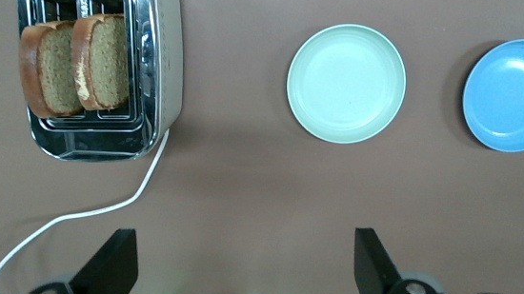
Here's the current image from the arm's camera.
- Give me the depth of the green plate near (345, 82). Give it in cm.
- 62.5 centimeters
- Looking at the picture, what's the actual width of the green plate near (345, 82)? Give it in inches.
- 7.9 inches
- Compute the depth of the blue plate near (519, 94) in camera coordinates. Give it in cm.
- 64.5 centimeters
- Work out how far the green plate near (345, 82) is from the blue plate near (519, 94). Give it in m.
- 0.314 meters
